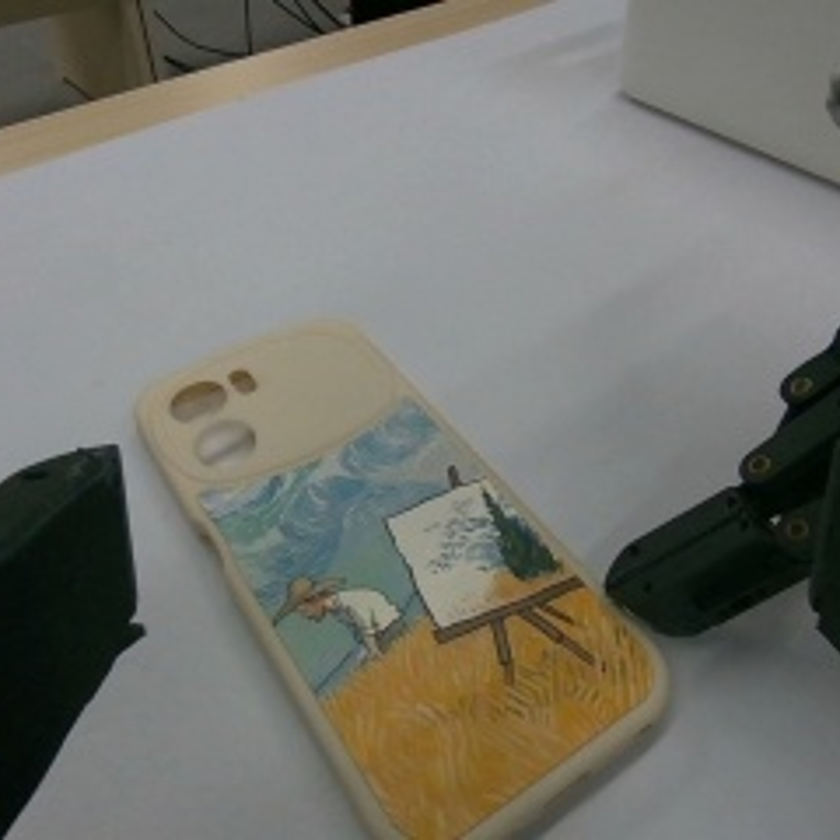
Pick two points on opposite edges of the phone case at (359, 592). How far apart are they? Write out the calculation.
Actual size ≈ 7.8 cm
Edge pixels: (267, 647), (515, 501)
Apparent size = √((515 - 267)² + (647 - 501)²) = 288 px
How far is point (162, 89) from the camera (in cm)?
46.8
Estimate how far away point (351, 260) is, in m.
0.310
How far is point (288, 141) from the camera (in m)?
0.381
